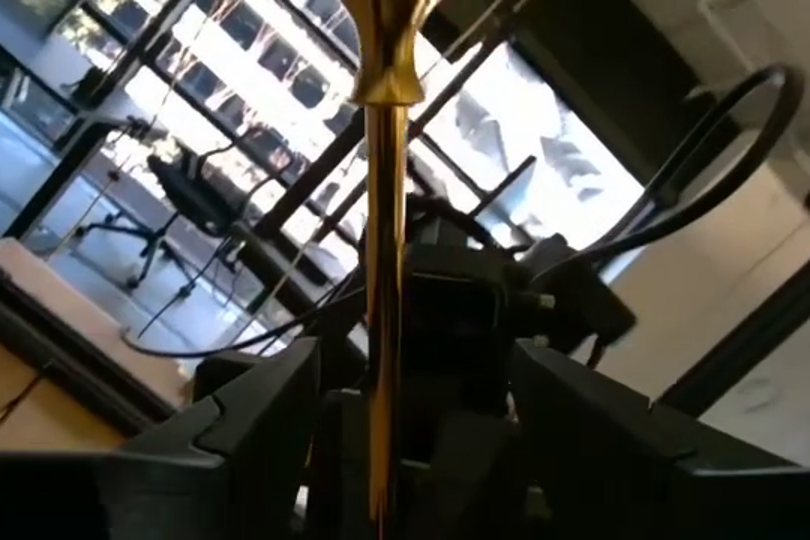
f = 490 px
[INFO] the gold candle stick holder at <386, 72> lateral position vs fingertips: 0.3 inches left.
[INFO] Cam-frame end effector up/down to face the gold candle stick holder at <386, 72>: Up.
